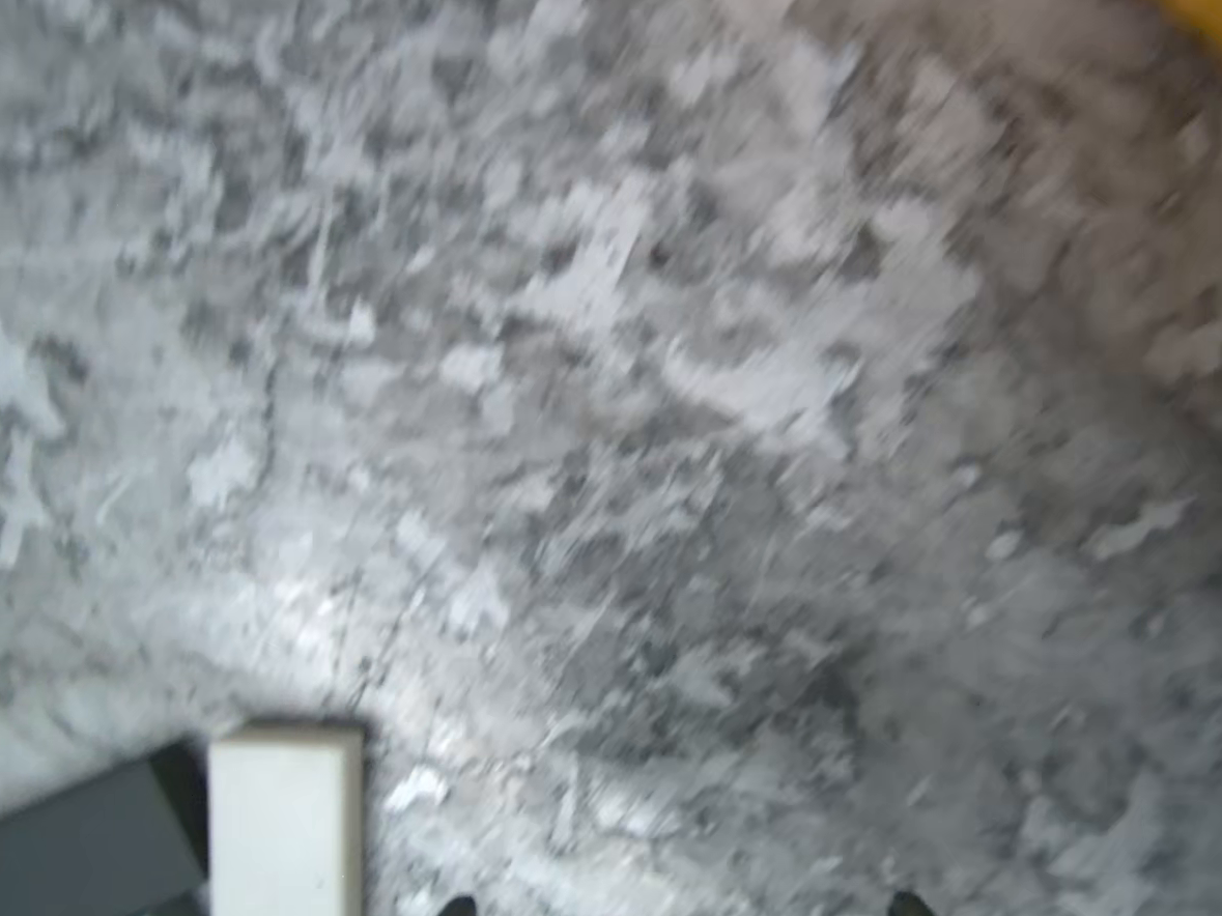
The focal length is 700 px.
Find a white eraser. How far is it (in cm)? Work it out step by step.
Position in the image: (285, 778)
Edge pixels: (209, 860), (362, 860)
Size in the image = 362 - 209 = 153 px
True size ≈ 2.8 cm
Depth = focal length * true size / size in the image = 700 * 2.8 / 153 = 12.8 cm
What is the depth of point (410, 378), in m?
0.133
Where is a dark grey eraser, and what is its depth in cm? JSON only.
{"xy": [91, 856], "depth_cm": 13.1}
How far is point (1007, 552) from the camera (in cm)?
13.6
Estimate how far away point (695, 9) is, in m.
0.129
